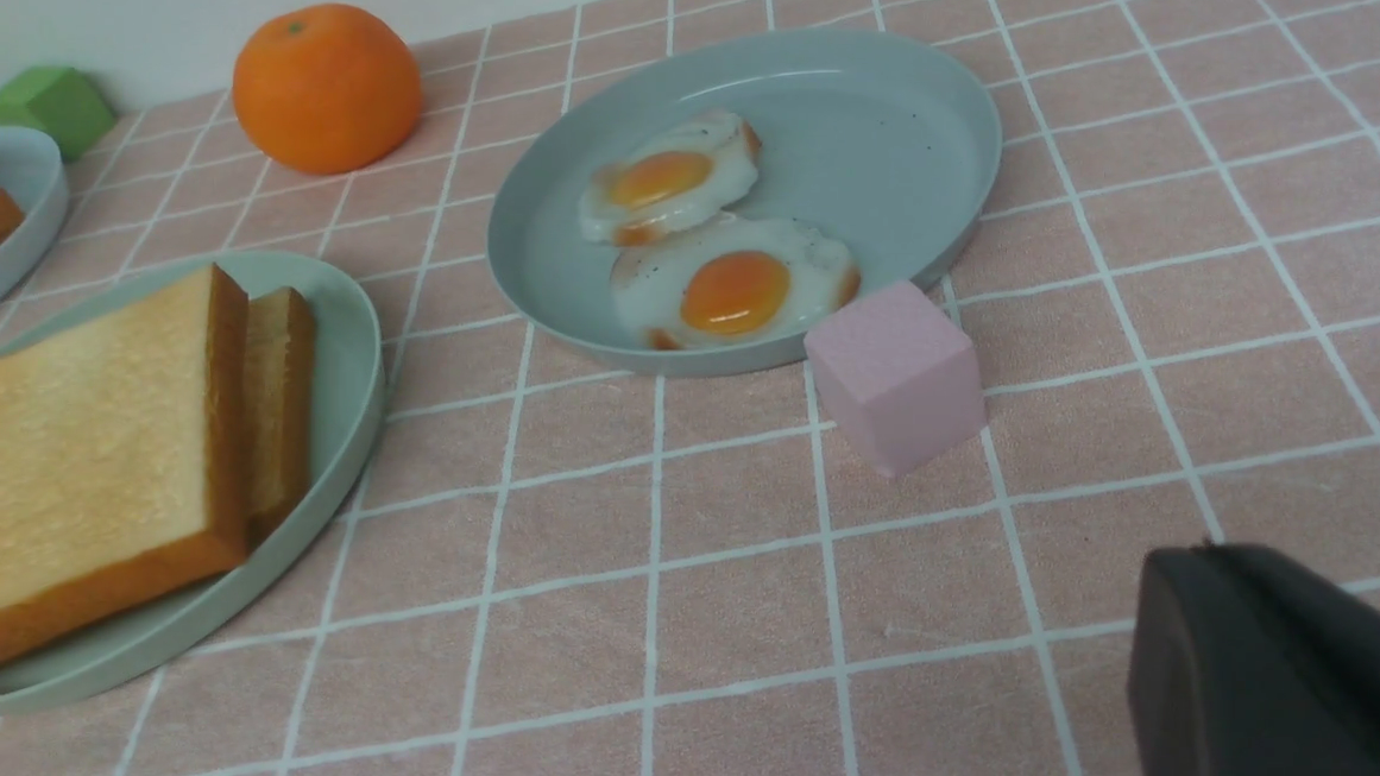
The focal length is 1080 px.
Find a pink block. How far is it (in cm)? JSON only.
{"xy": [889, 352], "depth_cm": 28.3}
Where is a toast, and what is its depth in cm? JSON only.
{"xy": [124, 439], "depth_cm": 31.1}
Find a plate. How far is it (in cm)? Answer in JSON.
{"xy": [869, 108], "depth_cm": 42.5}
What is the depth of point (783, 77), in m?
0.449
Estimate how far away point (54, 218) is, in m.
0.488
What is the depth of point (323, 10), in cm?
46.4
